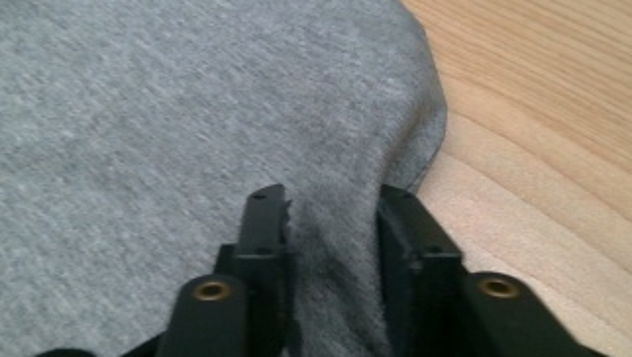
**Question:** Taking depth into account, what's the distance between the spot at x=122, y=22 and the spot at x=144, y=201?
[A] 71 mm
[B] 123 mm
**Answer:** [A]

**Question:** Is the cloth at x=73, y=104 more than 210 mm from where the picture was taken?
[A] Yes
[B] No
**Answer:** [B]

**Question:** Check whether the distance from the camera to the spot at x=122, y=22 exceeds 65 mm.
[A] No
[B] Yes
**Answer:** [B]

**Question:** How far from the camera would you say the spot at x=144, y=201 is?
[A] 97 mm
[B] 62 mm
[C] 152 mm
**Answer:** [A]

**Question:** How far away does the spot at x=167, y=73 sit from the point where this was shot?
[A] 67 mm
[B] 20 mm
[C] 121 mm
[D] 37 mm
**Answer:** [C]

